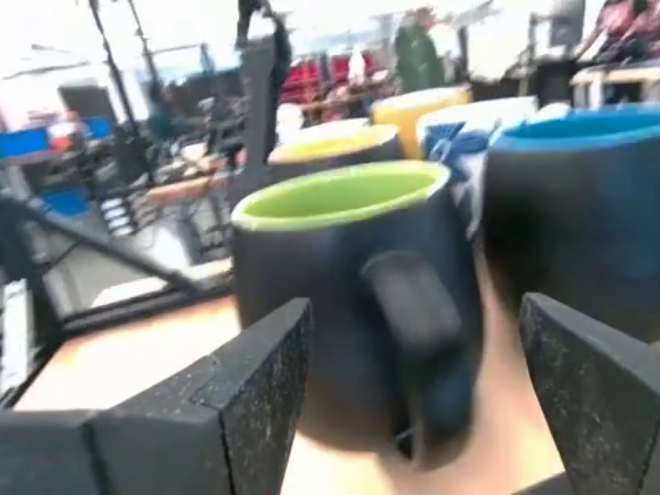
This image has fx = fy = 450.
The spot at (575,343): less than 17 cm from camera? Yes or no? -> yes
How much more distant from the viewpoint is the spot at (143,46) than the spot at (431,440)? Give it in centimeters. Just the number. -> 316.0
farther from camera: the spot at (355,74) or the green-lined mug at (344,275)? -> spot at (355,74)
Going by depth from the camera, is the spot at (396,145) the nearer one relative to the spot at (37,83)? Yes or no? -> yes
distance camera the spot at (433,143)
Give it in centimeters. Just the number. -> 31.1
